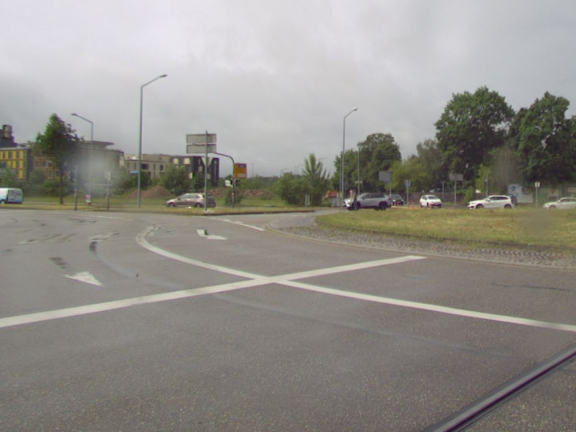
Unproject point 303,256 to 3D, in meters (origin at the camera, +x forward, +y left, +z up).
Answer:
(14.41, -0.42, -0.92)

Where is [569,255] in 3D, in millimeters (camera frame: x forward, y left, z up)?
(11816, -5877, -828)

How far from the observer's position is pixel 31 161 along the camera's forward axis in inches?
3039

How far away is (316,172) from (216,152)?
34.2 metres

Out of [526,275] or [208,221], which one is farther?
[208,221]

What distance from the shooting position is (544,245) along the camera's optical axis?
43.4ft

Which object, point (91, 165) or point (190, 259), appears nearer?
point (190, 259)

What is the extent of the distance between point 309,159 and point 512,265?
60.8m

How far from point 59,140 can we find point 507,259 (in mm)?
70292

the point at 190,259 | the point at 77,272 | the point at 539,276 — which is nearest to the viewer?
the point at 539,276

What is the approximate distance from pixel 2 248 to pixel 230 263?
837 cm

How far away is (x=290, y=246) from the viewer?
17.0 metres

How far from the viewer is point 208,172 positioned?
38.2 meters

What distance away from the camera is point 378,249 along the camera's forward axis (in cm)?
1458

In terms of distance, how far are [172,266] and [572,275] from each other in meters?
7.84

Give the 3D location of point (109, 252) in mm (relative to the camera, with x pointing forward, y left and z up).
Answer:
(15995, 4375, -850)

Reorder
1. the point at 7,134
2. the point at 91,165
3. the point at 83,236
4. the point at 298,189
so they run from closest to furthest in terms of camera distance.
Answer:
the point at 83,236, the point at 7,134, the point at 298,189, the point at 91,165

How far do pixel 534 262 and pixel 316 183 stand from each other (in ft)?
199

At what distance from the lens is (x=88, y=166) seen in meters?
76.9

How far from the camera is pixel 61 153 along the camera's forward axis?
2950 inches

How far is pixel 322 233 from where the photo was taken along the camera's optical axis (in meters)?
20.5

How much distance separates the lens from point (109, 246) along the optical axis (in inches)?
708
